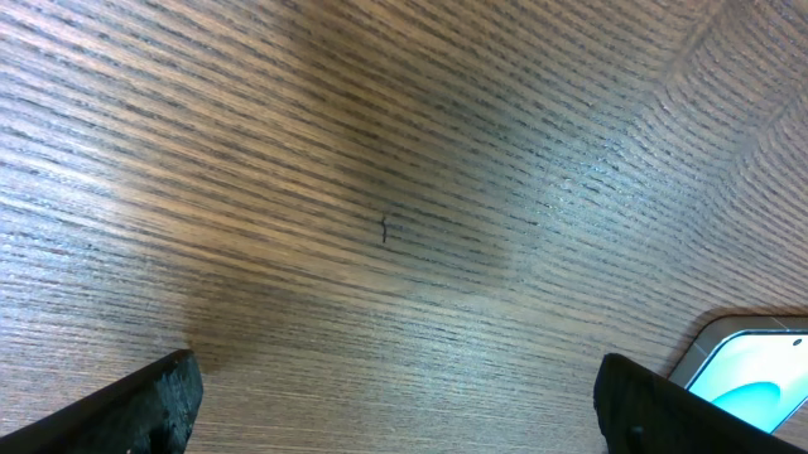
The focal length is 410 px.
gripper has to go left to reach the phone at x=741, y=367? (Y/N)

N.

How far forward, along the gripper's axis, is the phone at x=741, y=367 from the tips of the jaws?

About 3.7 centimeters.

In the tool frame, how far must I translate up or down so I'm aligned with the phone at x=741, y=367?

3.5 centimeters down.

